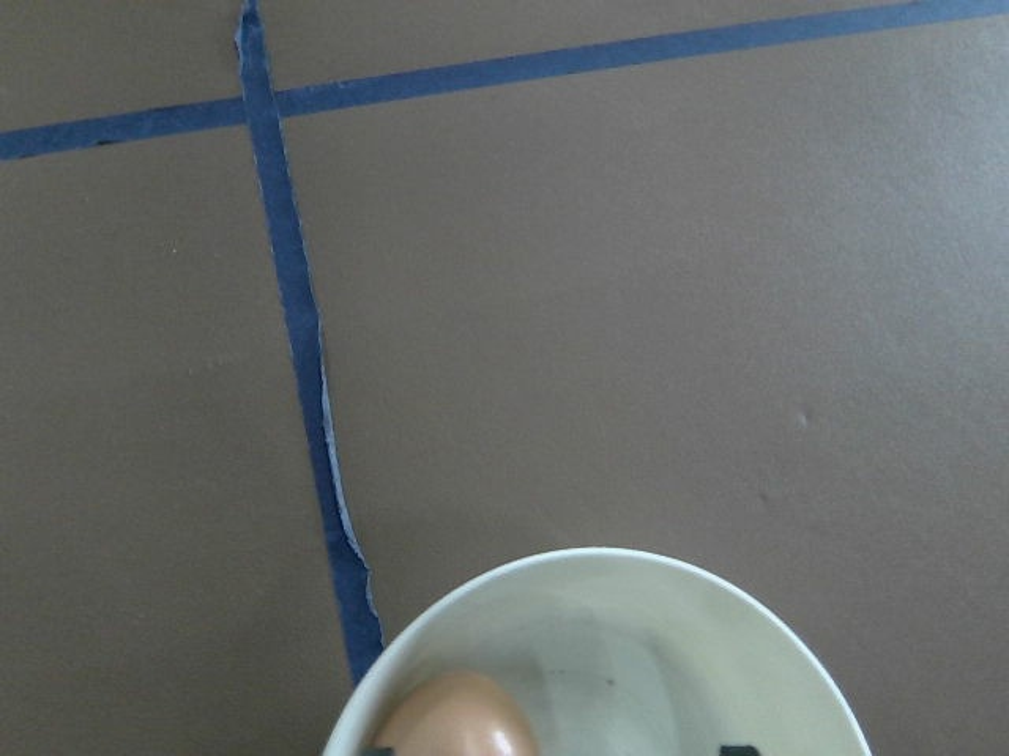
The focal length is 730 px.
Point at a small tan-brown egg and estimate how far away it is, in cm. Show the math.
Pixel: (454, 717)
Edge pixels: (391, 713), (521, 713)
Apparent span = 521 - 391 = 130 px
Physical span ≈ 3.1 cm
Distance from the camera = focal length * physical span / apparent span = 730 * 3.1 / 130 = 17.4 cm
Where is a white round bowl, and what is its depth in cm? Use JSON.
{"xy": [599, 588], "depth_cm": 18.3}
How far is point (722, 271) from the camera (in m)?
0.236
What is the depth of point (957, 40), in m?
0.272
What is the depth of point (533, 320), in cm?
22.5
